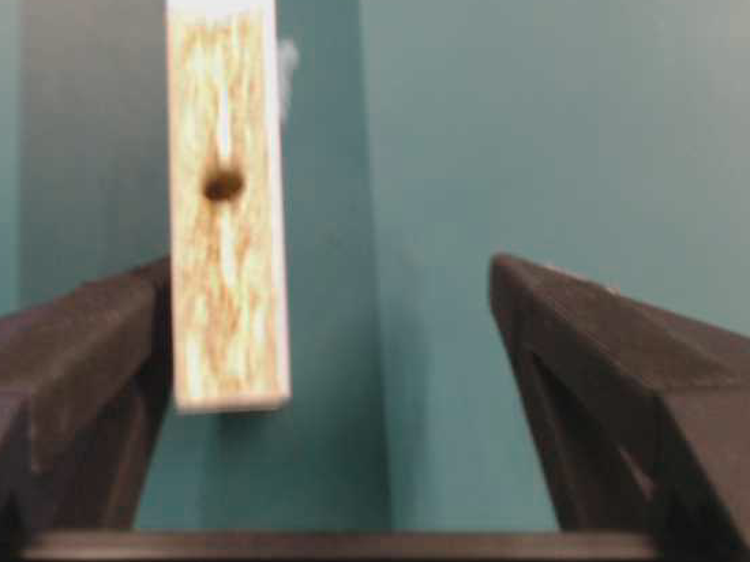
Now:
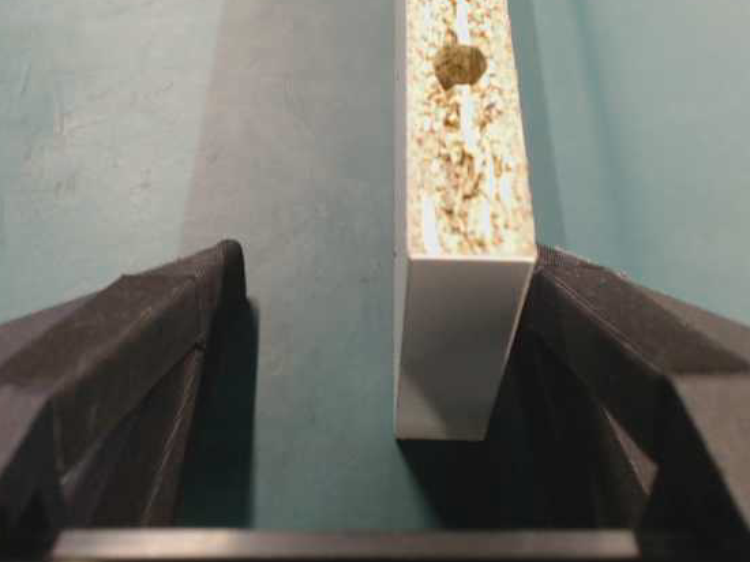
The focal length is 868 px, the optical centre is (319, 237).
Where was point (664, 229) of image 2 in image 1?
[418, 244]
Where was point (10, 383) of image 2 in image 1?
on the gripper
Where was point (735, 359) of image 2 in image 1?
on the gripper
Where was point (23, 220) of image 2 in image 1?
out of view
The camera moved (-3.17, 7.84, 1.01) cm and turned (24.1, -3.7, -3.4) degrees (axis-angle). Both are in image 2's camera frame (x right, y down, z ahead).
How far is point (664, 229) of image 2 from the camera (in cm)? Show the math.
Same point in image 1: (418, 244)
Lens distortion: small
With the camera's turn undone = (418, 244) rotated by (-24.1, 3.7, 3.4) degrees = (477, 645)
Shift in y = 645 - 229 = 416 px
Pixels from centre = 645 - 237 = 408 px
Depth = (focal length * move down - pixels from centre * move ahead) / shift = (868 * 7.84 - 408 * 1.01) / 416 = (6805.12 - 412.08) / 416 = 6393.04 / 416 = 15.4 cm
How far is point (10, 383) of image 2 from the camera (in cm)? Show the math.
Same point in image 1: it moves with the camera, so can't triangulate
Depth ≈ 8.2 cm
